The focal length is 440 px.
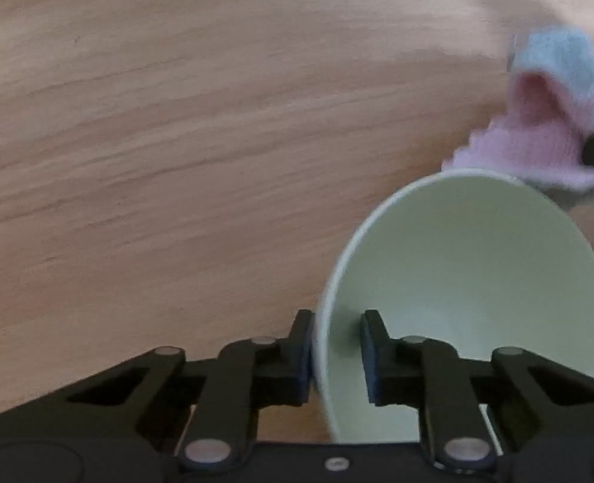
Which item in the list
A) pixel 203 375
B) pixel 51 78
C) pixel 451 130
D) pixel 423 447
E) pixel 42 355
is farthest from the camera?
pixel 451 130

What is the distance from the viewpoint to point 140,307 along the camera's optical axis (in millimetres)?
163

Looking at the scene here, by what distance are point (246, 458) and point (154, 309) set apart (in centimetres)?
11.4

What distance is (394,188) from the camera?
0.199 metres

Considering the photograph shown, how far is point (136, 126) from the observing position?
17.8 centimetres

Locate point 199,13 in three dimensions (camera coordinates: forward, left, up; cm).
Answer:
(19.8, 5.1, 11.2)

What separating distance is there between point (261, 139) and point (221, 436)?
0.146 metres

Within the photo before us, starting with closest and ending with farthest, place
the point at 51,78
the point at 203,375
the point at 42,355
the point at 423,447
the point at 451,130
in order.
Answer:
1. the point at 423,447
2. the point at 203,375
3. the point at 42,355
4. the point at 51,78
5. the point at 451,130

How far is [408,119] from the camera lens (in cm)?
20.9

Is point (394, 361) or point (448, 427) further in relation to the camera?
point (394, 361)

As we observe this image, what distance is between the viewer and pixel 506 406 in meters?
0.079

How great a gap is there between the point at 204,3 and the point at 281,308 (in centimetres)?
15.4

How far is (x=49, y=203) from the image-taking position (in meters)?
0.163

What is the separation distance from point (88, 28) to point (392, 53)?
6.23 inches

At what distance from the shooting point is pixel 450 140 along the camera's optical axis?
212 millimetres

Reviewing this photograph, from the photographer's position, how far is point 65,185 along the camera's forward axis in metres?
0.166

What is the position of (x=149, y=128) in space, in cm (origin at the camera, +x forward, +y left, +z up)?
(18.0, 6.4, 4.7)

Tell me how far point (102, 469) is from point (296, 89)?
180 mm

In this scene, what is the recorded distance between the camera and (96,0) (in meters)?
0.188

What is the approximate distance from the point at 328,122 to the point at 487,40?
5.15 inches

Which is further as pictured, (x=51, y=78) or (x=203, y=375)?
(x=51, y=78)

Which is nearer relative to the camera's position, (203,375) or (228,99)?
(203,375)

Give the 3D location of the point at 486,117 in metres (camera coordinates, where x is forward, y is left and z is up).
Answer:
(0.222, -0.103, 0.067)
